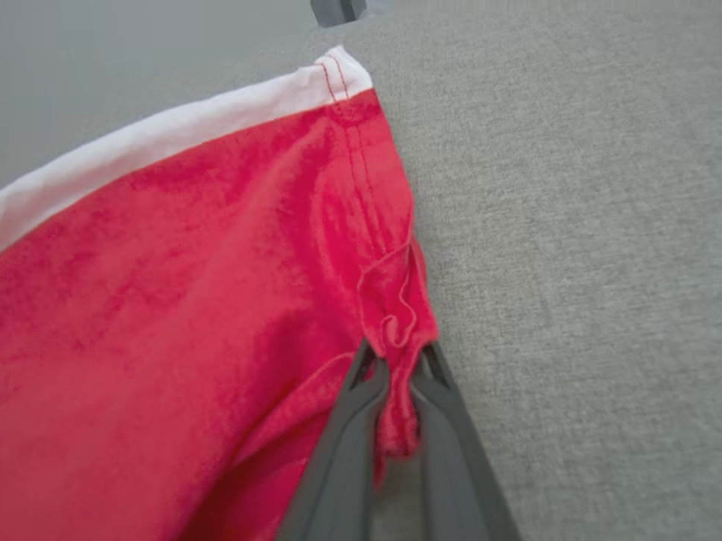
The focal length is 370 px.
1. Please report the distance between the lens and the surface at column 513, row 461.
Roughly 8.2cm from the viewpoint.
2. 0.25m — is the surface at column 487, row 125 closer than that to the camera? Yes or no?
yes
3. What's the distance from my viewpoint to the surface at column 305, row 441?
That's 9.7cm.
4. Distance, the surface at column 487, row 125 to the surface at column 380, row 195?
approx 5.4cm
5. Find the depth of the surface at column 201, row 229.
It's roughly 15.1cm from the lens.
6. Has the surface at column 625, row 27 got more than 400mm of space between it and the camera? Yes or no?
no
